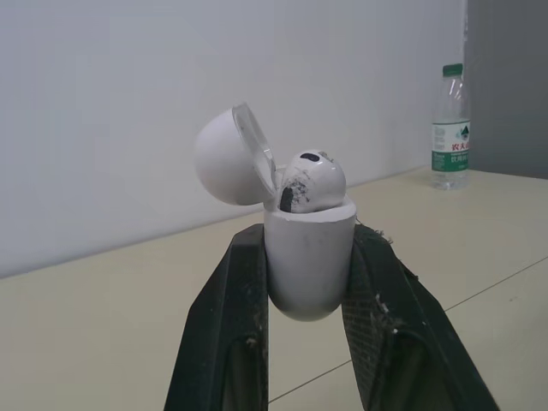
For the white earbud case at (306, 262) and the spot at pixel (109, 259), which is farther from the camera?

spot at pixel (109, 259)

The spot at pixel (340, 181) is how far from the spot at pixel (109, 259)? (Unit: cm) Just the number.

52

checking depth order, the spot at pixel (367, 274) or the spot at pixel (470, 177) nearer the camera?

spot at pixel (367, 274)

At what distance from the camera does the spot at pixel (340, 181) appear? (Unit: cm) Just the number.

8

What is the Euclidean distance between the spot at pixel (470, 177) and the white earbud case at (306, 262)? (Unit: cm) Just the number.

73

